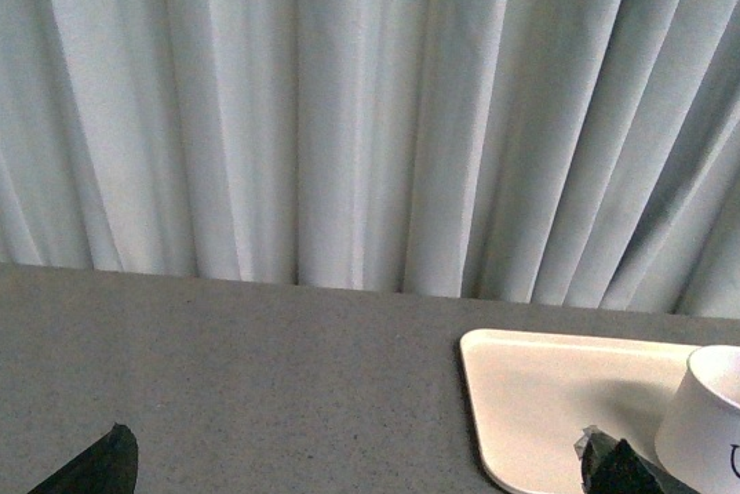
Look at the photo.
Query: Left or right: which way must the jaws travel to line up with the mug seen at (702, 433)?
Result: Right for the mug seen at (702, 433).
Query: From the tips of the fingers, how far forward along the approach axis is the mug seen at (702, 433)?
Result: Estimated 20.5 cm.
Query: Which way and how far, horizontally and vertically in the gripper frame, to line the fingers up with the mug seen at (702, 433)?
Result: Move the gripper 25.8 cm to the right and 17.4 cm down.
